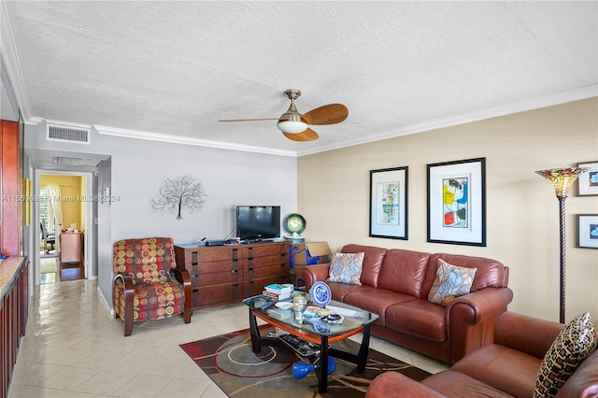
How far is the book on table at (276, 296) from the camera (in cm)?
340.3
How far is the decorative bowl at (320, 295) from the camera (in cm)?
300.0
